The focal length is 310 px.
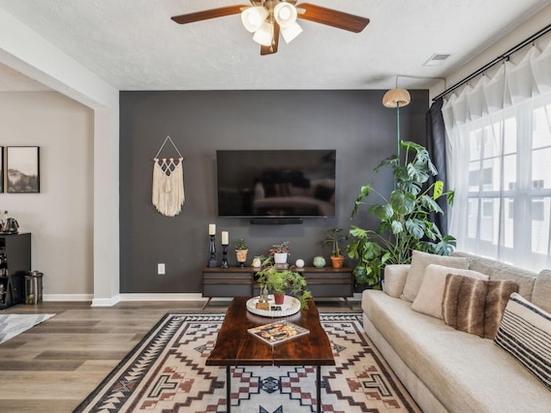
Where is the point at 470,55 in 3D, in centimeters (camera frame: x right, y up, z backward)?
(188, 146, -304)

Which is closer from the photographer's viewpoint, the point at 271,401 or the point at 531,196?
the point at 271,401

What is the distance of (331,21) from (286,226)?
8.29 ft

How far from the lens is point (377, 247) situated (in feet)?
11.3

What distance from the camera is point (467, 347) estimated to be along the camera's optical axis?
180 centimetres

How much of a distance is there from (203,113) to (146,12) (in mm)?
1684

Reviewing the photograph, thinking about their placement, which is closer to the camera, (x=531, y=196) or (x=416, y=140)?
(x=531, y=196)

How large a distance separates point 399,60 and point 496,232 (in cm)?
186

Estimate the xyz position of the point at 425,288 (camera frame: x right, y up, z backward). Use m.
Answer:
(1.15, -0.63, -2.41)

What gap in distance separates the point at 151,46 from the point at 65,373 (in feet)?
8.97

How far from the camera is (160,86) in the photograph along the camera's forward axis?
12.6 feet

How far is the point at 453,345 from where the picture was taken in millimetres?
1823

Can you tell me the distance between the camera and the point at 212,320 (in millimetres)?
3274

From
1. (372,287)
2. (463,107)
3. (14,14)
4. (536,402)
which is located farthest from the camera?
(372,287)

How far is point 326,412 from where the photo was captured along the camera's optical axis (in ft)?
6.01

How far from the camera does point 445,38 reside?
2.72 meters

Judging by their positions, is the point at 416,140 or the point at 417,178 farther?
the point at 416,140

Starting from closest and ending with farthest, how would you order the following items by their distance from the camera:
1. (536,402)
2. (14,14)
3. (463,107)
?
(536,402) < (14,14) < (463,107)

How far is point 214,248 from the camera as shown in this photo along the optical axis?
3.87m

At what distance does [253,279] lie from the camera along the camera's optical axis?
12.0 feet

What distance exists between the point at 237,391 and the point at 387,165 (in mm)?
3088

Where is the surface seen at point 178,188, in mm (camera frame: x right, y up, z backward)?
(-1211, 230, -3926)

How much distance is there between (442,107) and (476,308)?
91.8 inches
